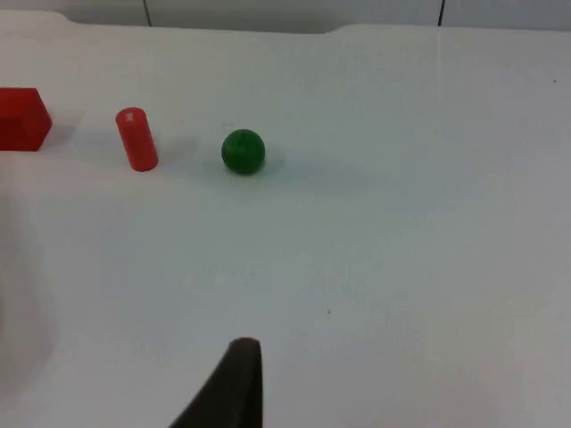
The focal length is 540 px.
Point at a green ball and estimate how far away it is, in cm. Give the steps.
Position in the image: (242, 151)
Edges: (243, 129), (243, 174)
Apparent size = 174 - 129 = 45 px
Actual size ≈ 4.4 cm
Depth = focal length × actual size / apparent size = 540 × 4.4 / 45 = 52.8 cm
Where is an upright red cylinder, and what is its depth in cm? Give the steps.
Position in the image: (136, 139)
Edges: (128, 108), (148, 171)
Apparent size = √((148 - 128)² + (171 - 108)²) = 66 px
Actual size ≈ 6.6 cm
Depth = focal length × actual size / apparent size = 540 × 6.6 / 66 = 54.0 cm
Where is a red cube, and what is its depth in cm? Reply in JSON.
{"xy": [22, 118], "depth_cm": 55.8}
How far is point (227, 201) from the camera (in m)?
0.529
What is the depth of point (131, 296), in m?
0.459
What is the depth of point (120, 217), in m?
0.520
